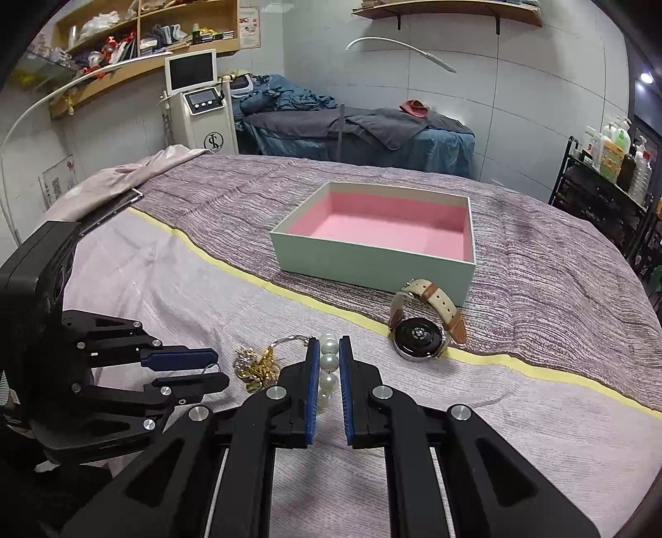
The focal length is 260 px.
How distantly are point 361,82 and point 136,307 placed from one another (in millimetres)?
1985

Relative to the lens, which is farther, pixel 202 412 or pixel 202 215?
pixel 202 215

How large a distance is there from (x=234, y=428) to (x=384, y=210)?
1.055ft

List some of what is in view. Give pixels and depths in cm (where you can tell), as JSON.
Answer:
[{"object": "treatment bed", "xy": [352, 133], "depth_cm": 84.9}, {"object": "pearl bracelet", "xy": [329, 364]}, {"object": "white machine", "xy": [203, 108], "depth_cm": 108.6}, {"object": "beige strap", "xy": [438, 301], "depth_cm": 15.1}]

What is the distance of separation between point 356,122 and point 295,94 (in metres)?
1.086

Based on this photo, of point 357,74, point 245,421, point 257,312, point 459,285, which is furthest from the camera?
point 357,74

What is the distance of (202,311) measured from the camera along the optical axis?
0.233 m

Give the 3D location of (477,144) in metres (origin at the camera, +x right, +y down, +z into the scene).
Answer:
(0.797, -0.730, 1.068)

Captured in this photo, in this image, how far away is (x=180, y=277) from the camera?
275 millimetres

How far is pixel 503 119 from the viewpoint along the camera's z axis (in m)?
0.864

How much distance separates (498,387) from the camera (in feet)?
0.454

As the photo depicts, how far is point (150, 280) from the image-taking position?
26.2cm

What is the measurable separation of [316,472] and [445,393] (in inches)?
3.90

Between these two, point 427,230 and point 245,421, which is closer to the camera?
point 245,421

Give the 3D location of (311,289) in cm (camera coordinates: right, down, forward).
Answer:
(-1.9, 1.0, 24.9)

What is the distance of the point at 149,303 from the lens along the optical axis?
23.3 centimetres

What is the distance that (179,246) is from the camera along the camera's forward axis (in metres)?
0.313

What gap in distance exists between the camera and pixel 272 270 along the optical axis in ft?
0.916
